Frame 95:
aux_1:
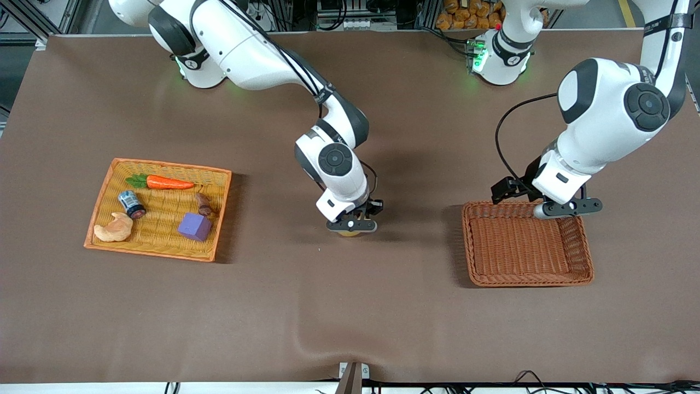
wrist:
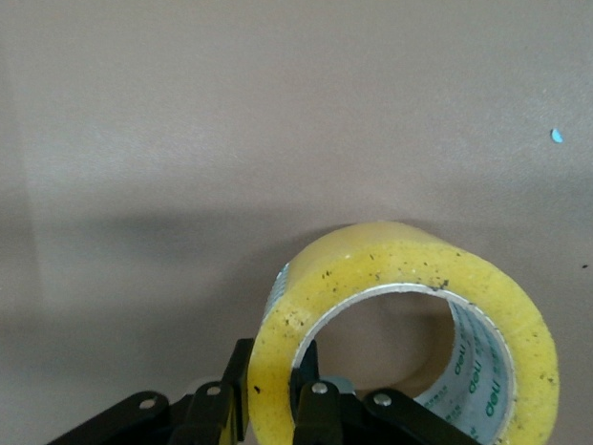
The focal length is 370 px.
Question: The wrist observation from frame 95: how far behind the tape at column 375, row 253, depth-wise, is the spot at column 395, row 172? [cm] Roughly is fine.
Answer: With the tape at column 375, row 253 set to zero depth, the spot at column 395, row 172 sits at 7 centimetres.

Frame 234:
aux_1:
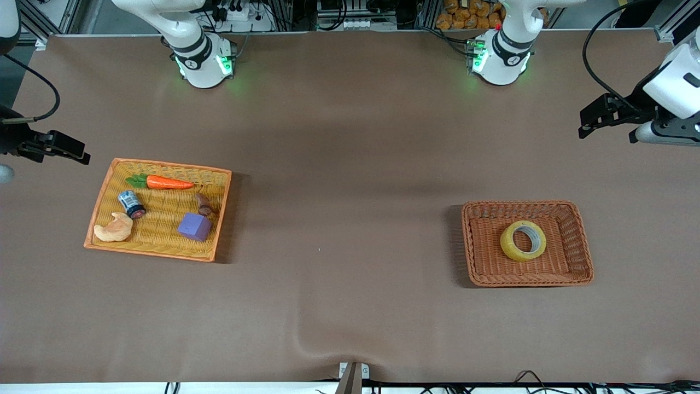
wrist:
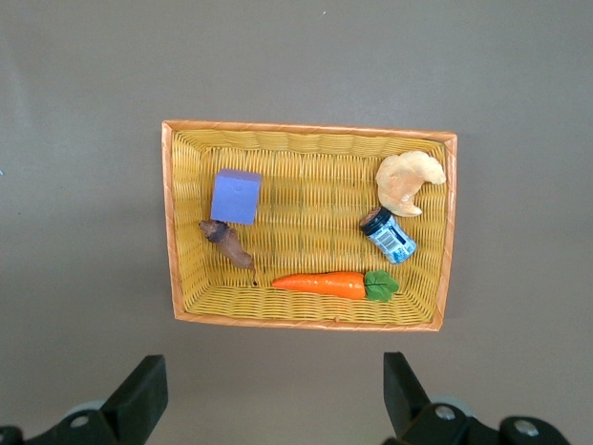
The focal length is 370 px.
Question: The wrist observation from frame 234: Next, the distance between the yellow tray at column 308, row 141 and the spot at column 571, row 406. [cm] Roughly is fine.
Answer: The direct distance between the yellow tray at column 308, row 141 and the spot at column 571, row 406 works out to 62 centimetres.

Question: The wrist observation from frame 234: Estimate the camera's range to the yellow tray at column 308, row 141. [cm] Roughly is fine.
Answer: The range from the camera to the yellow tray at column 308, row 141 is 51 centimetres.

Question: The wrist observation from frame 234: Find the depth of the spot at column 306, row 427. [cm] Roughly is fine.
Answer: The image puts the spot at column 306, row 427 at a depth of 62 centimetres.

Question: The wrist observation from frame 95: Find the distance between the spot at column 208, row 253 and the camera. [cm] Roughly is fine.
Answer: Judging by eye, the spot at column 208, row 253 is 20 centimetres from the camera.

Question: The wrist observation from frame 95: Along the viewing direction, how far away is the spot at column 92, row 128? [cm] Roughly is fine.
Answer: The distance between the lens and the spot at column 92, row 128 is 20 centimetres.

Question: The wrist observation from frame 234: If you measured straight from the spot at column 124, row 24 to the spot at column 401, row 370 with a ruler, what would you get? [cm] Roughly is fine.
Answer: The actual distance between the spot at column 124, row 24 and the spot at column 401, row 370 is close to 60 centimetres.

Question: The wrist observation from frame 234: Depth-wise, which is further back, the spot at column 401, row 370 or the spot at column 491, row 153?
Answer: Of the spot at column 401, row 370 and the spot at column 491, row 153, the one farther from the camera is the spot at column 491, row 153.

